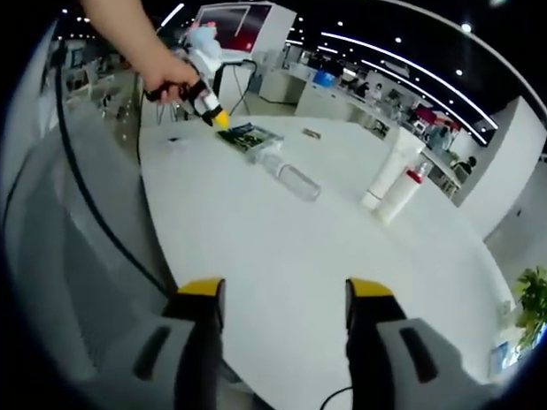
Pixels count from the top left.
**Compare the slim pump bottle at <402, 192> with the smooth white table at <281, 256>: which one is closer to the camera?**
The smooth white table is closest.

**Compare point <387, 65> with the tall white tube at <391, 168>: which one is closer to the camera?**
The tall white tube at <391, 168> is closest.

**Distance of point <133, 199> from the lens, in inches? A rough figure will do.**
9 in.

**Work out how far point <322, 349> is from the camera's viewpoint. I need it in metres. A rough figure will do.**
It's about 0.16 m away.

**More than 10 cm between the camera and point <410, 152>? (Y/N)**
Y

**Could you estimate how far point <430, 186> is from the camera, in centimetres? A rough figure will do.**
69 cm or so.

